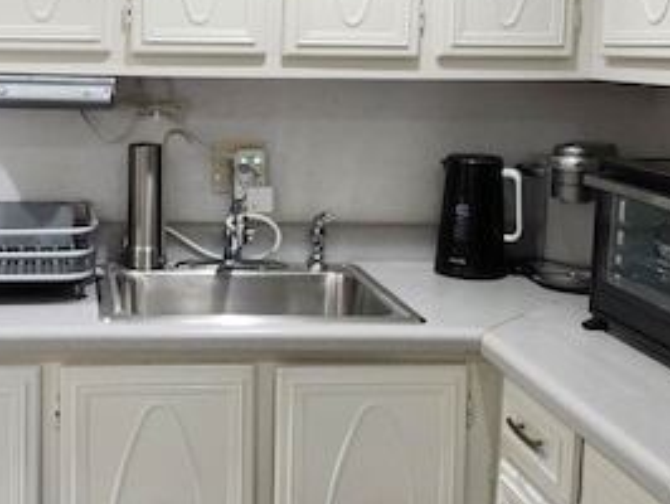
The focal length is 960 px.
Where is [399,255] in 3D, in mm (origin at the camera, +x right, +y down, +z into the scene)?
(162, 4, 2668)

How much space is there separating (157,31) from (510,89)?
102 cm

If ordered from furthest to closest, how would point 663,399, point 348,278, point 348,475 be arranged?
point 348,278 > point 348,475 > point 663,399

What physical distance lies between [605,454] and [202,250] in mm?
1192

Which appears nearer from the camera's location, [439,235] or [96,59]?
[96,59]

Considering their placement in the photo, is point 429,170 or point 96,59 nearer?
point 96,59

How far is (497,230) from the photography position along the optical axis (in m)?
2.53

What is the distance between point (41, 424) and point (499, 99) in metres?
1.48

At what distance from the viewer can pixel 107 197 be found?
8.12 ft

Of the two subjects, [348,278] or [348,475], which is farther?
[348,278]

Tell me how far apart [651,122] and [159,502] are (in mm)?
1661

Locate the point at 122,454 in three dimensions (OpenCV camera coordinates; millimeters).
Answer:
(-438, 413, 1999)

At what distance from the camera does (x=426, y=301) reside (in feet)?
7.54

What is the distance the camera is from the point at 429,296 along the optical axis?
2344mm

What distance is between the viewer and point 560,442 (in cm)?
183

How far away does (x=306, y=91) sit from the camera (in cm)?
256

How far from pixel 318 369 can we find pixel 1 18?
1041 millimetres

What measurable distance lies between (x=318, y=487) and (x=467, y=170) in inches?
34.0

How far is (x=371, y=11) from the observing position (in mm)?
2265

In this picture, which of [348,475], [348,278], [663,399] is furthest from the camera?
[348,278]

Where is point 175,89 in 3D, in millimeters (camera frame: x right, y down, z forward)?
(-415, -422, 2469)

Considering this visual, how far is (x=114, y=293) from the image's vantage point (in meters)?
2.18

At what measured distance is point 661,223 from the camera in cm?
193
